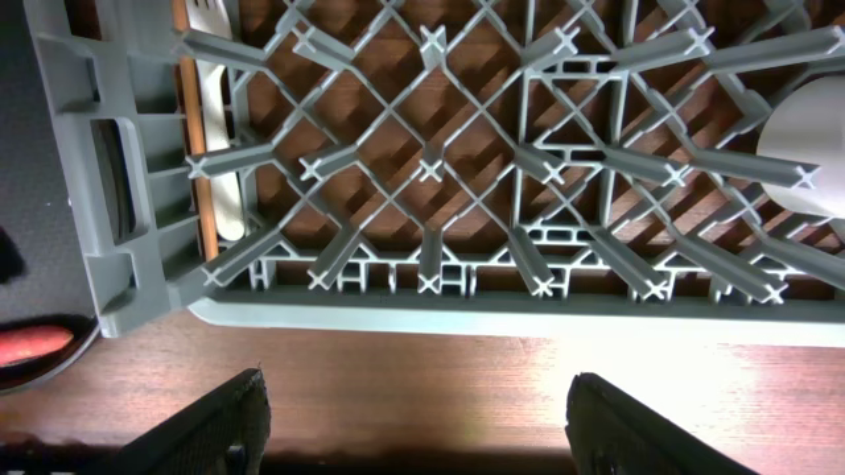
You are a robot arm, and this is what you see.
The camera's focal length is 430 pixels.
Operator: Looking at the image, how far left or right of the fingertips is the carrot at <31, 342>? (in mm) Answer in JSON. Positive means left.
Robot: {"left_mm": 287}
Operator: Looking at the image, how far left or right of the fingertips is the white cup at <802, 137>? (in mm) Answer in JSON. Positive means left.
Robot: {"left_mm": -192}
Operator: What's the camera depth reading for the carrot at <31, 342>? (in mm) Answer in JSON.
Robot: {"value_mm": 313}
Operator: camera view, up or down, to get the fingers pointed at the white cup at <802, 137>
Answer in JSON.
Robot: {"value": "up"}
